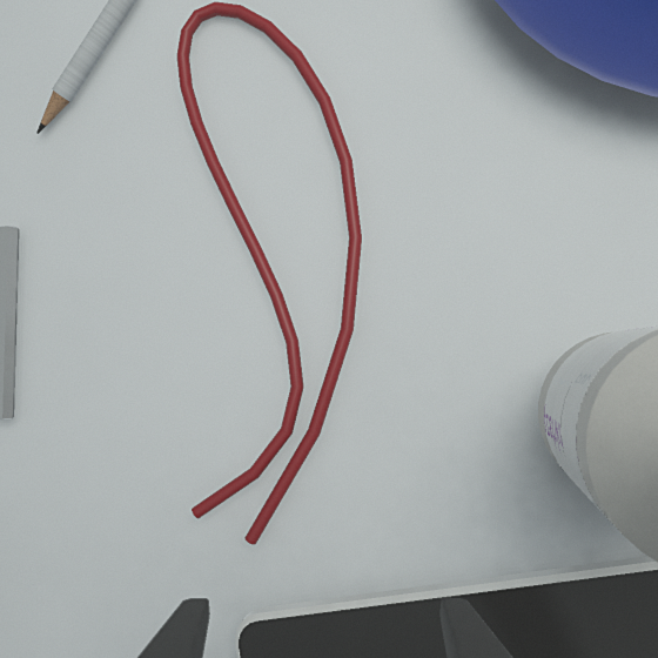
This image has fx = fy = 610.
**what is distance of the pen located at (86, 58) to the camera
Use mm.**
236

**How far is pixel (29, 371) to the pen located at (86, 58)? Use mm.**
125

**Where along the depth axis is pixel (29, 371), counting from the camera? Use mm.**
244

